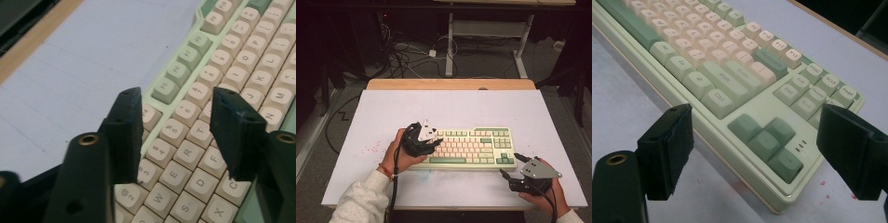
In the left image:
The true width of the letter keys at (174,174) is 16 mm.
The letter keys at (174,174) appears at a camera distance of 151 mm.
